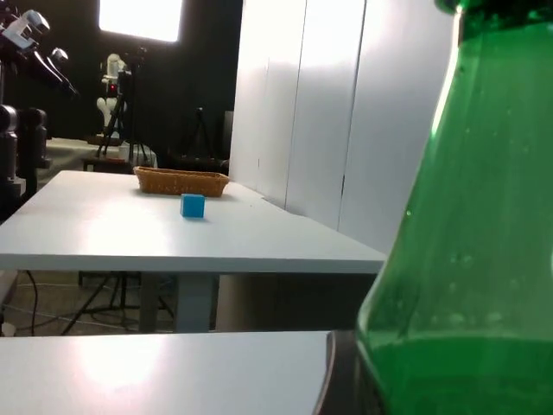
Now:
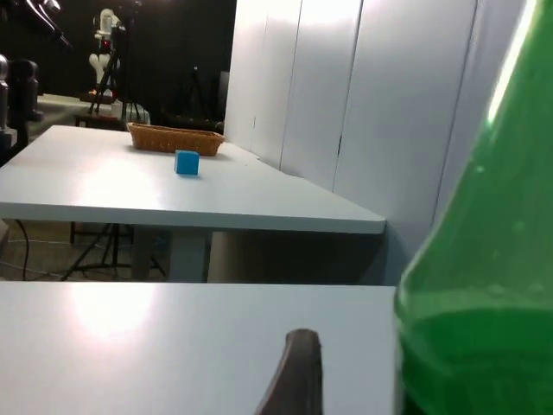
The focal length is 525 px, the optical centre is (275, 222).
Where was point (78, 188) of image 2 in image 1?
[84, 236]
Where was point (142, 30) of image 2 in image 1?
[148, 74]
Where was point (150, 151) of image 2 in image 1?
[157, 194]
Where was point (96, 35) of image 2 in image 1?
[103, 79]
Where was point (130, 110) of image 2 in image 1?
[137, 151]
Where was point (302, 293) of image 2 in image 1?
[308, 341]
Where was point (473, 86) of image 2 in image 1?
hidden
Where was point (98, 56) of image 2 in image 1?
[106, 100]
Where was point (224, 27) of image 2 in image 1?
[227, 69]
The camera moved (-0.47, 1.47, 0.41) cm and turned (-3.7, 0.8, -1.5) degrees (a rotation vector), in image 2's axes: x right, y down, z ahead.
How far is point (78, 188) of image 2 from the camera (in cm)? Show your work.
Same point in image 1: (84, 236)
Lens distortion: small
Corrected for the turn = (84, 236) rotated by (3.7, -0.8, 1.5) degrees = (76, 197)
Disparity in y = 197 - 188 = 9 px, too small to triangulate
Depth by eye ≈ 91.0 cm
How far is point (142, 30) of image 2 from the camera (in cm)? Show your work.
Same point in image 1: (148, 74)
Lens distortion: small
Corrected for the turn = (148, 74) rotated by (3.7, -0.8, 1.5) degrees = (142, 33)
Disparity in y = 33 - 30 = 3 px, too small to triangulate
Depth by eye ≈ 397.6 cm
